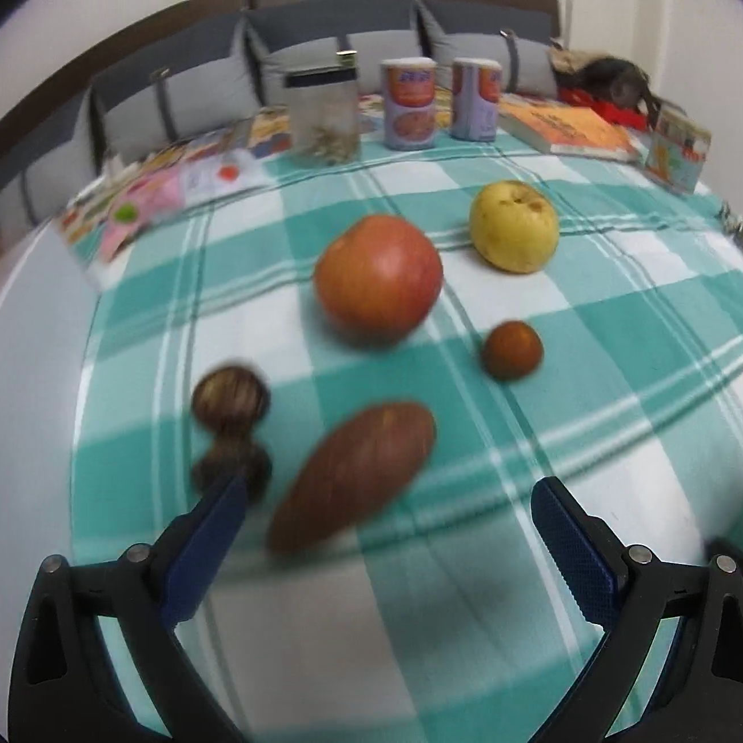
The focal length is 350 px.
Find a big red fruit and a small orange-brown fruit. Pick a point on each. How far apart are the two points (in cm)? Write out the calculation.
Big red fruit: pixel (380, 274), depth ~ 15.4 cm
Small orange-brown fruit: pixel (513, 349), depth ~ 16.4 cm
Difference across the image ~ 7.2 cm
Depth difference = 16.4 - 15.4 = 1.0 cm
Total distance = sqrt(difference across the image**2 + depth difference**2) = sqrt(7.2**2 + 1.0**2) = 7.3 cm
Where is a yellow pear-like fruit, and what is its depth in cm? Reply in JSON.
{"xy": [513, 220], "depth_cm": 19.6}
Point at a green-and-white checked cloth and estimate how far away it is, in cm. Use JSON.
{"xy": [437, 623], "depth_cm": 11.8}
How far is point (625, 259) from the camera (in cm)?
23.6
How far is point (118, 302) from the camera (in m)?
0.246
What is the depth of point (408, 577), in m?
0.130
